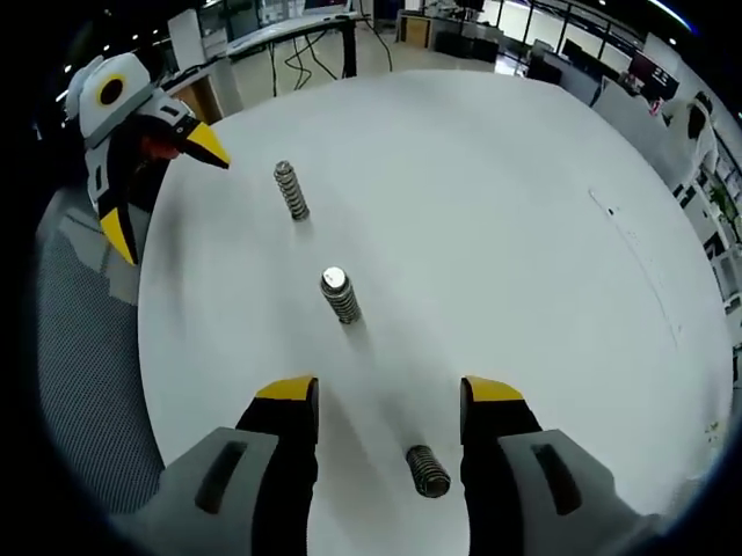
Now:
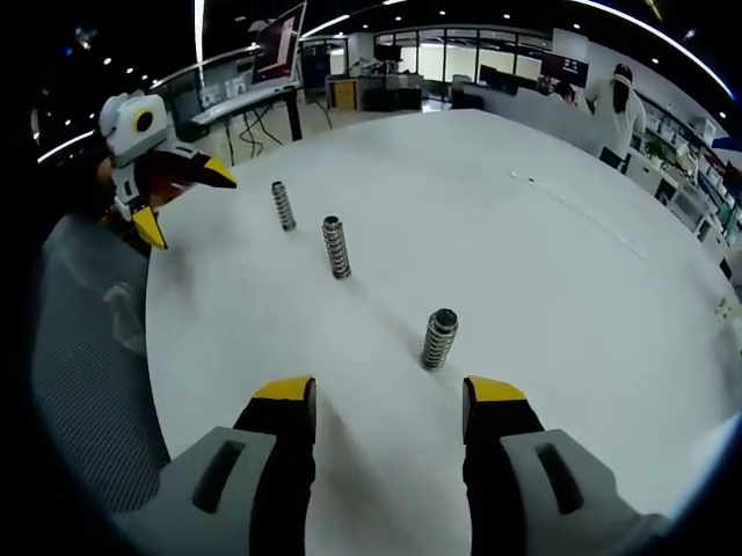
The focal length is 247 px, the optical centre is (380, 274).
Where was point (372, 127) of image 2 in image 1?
[435, 80]
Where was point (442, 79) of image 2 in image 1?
[522, 40]
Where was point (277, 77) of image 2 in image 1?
[335, 4]
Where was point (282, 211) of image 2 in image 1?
[291, 198]
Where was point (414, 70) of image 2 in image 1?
[495, 23]
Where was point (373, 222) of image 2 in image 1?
[408, 232]
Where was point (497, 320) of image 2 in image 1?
hidden
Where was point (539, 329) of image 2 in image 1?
hidden
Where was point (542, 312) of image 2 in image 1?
[555, 416]
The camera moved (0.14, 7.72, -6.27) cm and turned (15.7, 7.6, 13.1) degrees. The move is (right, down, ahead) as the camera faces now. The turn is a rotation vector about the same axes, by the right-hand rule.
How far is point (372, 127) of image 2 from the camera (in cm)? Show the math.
Match in image 1: (435, 80)
Lens distortion: too large to triangulate
Depth by eye: about 57.3 cm
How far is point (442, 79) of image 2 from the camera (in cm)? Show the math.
Match in image 1: (522, 40)
Lens distortion: too large to triangulate
Depth by eye: about 391.1 cm
